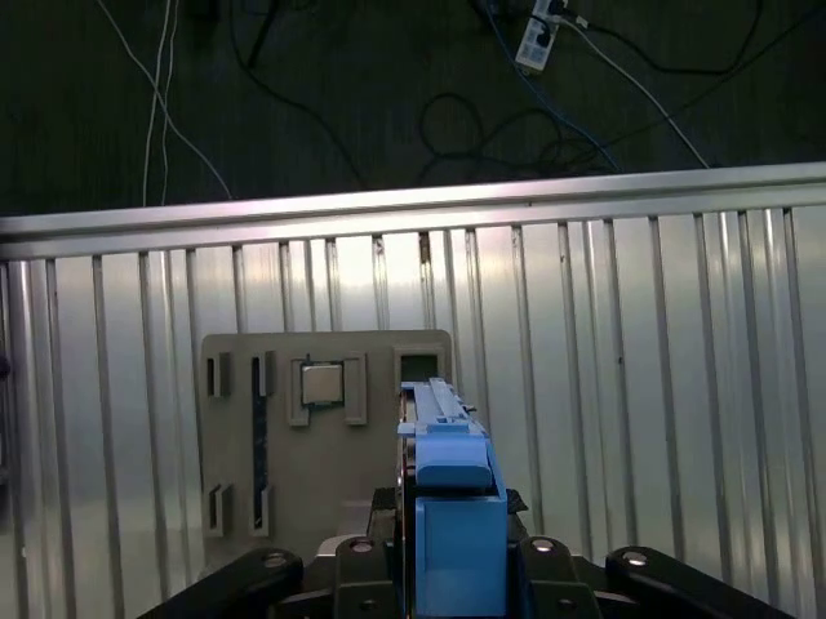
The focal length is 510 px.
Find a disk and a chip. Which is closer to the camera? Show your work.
Disk: pixel (451, 517), depth ≈ 11.5 cm
Chip: pixel (324, 382), depth ≈ 41.7 cm
Comparison: 11.5 < 41.7
Closer to the camera: disk
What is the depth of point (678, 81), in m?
1.310
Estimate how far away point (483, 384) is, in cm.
44.0
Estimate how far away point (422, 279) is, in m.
0.441
